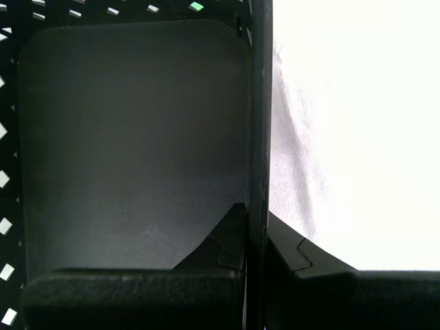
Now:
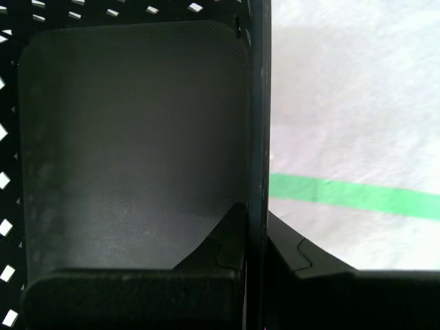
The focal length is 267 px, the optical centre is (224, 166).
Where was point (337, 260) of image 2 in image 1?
on the gripper
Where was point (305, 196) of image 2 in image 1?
out of view
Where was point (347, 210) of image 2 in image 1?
out of view
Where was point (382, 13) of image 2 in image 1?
out of view
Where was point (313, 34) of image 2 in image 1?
out of view
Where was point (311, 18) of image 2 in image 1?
out of view
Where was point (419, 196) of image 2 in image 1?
out of view
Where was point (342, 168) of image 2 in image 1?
out of view
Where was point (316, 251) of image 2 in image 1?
on the gripper
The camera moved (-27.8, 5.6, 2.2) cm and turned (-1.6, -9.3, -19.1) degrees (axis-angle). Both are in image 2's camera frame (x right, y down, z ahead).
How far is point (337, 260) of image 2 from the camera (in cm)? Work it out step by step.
In image 1: it moves with the camera, so can't triangulate
Estimated depth ≈ 6.2 cm
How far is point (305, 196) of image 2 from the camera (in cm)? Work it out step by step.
In image 1: out of view, so can't triangulate
Estimated depth ≈ 20.9 cm
